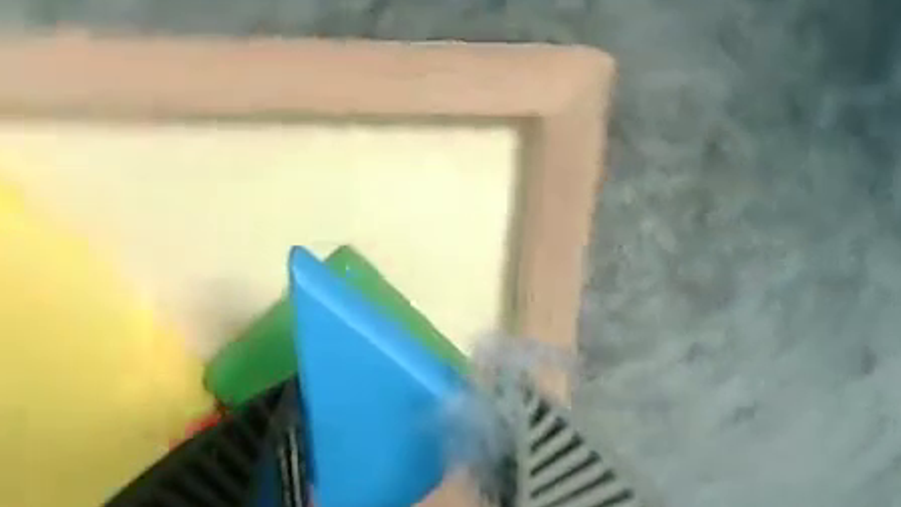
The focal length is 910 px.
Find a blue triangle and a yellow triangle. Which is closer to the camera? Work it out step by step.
Blue triangle: pixel (371, 385), depth ≈ 11.8 cm
Yellow triangle: pixel (63, 387), depth ≈ 16.7 cm
Depths: 11.8 < 16.7
Answer: blue triangle
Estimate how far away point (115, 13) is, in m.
0.147
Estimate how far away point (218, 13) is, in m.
0.146
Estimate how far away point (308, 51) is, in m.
0.141
